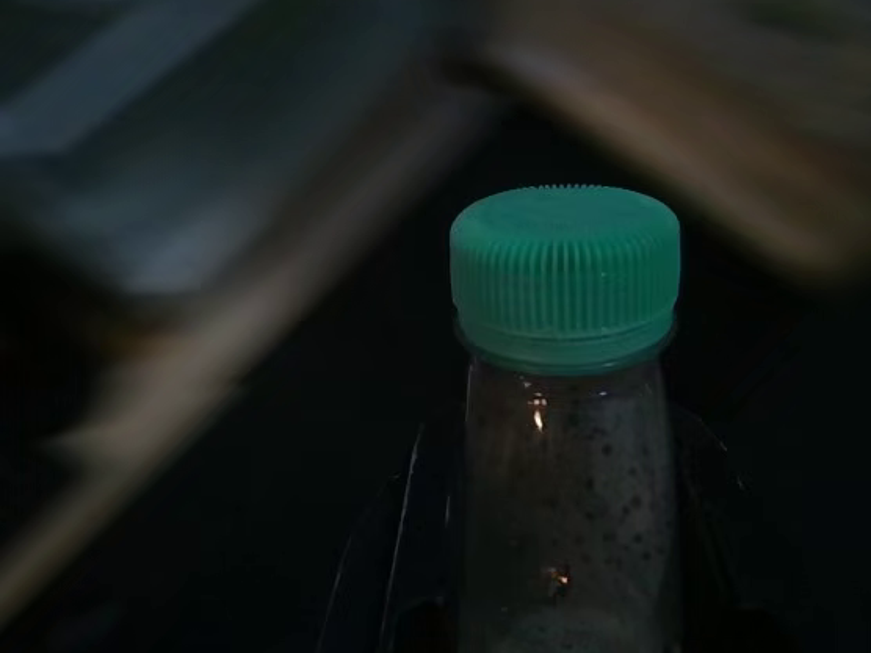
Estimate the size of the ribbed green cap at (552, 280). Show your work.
Physical span ~ 2.7 cm
Endpoints: (451, 280), (679, 280)
Span in pixels = 679 - 451 = 228 px
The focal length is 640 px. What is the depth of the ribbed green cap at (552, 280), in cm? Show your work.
Distance = focal length * physical span / span in pixels = 640 * 2.7 / 228 = 7.6 cm
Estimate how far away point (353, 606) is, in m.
0.067
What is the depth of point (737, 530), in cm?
7.5
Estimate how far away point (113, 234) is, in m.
0.558
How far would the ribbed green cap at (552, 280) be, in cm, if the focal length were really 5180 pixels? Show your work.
Distance = focal length * physical span / span in pixels = 5180 * 2.7 / 228 = 61.3 cm
